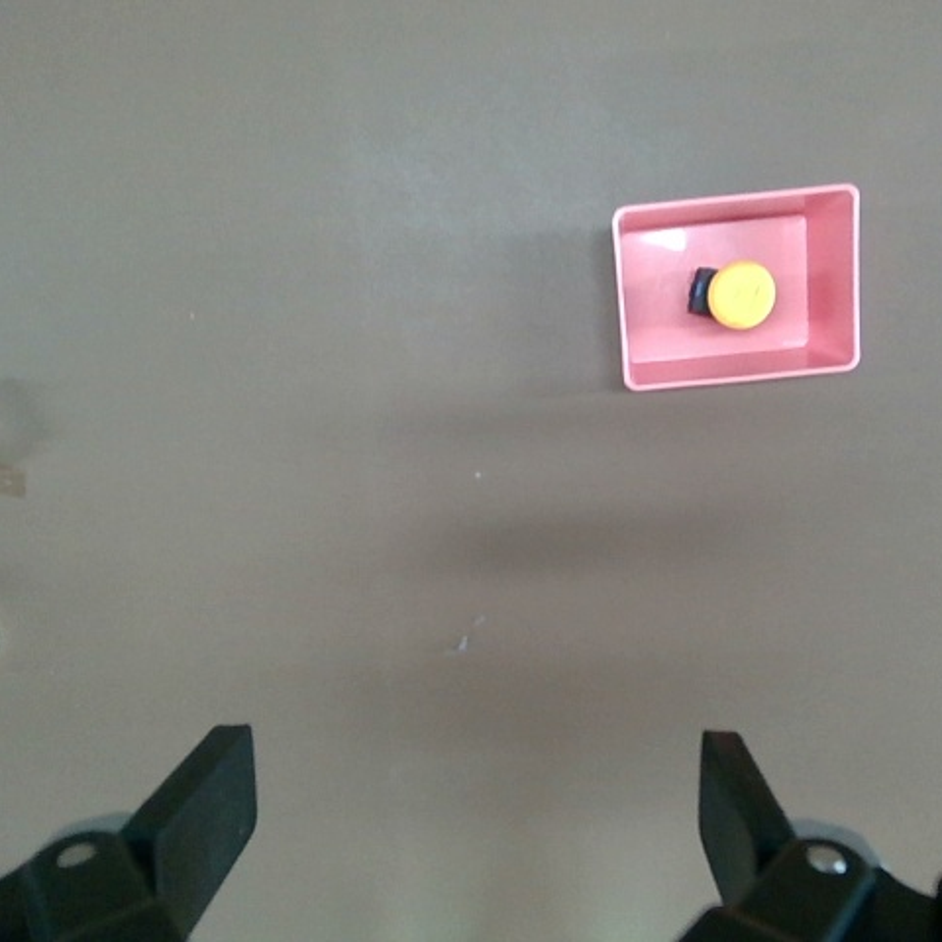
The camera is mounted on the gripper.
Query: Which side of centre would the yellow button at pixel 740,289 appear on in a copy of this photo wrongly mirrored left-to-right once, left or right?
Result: Left.
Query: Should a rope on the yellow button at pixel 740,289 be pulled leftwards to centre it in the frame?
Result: Yes.
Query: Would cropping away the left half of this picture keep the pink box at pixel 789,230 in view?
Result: Yes.
